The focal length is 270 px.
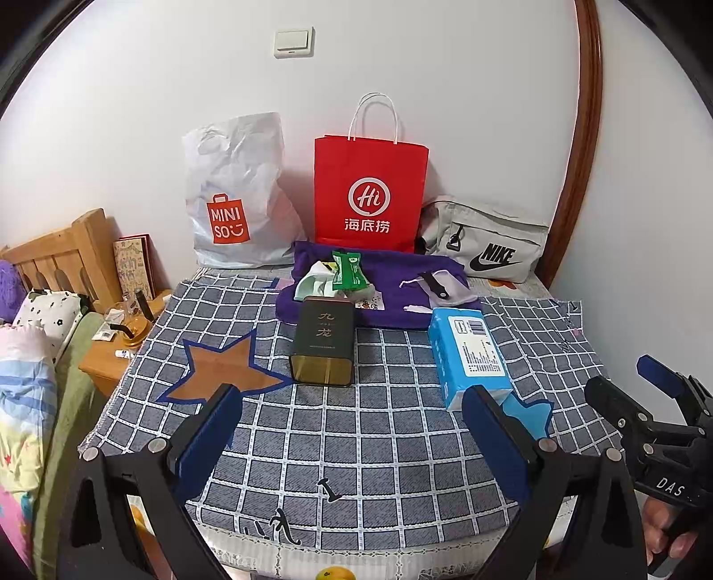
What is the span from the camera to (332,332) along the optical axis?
14.05 inches

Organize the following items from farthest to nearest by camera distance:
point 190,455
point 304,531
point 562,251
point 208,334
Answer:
point 562,251
point 208,334
point 304,531
point 190,455

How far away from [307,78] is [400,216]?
0.40 m

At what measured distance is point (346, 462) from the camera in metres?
0.28

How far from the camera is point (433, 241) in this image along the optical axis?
0.61 m

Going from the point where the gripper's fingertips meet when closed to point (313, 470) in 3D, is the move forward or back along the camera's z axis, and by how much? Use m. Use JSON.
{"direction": "forward", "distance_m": 0.139}

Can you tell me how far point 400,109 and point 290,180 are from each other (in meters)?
0.32

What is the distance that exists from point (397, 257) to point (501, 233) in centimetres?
26.4

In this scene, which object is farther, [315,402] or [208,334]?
[208,334]

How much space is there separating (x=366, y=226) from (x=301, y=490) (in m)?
0.50

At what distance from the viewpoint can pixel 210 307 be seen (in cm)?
46.5

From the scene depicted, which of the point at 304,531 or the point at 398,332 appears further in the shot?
the point at 398,332

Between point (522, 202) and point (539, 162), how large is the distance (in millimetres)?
140

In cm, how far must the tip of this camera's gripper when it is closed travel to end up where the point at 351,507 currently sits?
20.7

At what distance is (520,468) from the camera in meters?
0.06

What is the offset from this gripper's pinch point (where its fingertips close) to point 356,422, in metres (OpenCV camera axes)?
(0.005, 0.106, 0.194)

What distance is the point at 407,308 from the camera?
19.34 inches

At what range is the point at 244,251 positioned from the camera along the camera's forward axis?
52.1cm

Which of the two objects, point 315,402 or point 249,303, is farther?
point 249,303

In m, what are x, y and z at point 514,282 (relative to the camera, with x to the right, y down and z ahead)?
(0.427, -0.074, 0.630)

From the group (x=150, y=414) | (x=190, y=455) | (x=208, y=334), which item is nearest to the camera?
(x=190, y=455)

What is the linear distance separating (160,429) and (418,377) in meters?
0.37

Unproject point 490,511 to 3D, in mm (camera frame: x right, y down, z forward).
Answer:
(163, 236, 226)

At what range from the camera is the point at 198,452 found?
0.225ft

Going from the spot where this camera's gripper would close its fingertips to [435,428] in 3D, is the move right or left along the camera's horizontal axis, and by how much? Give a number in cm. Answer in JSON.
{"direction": "right", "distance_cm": 10.8}

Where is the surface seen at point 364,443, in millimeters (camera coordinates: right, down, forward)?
(14, 160, 303)

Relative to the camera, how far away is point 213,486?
0.23 m
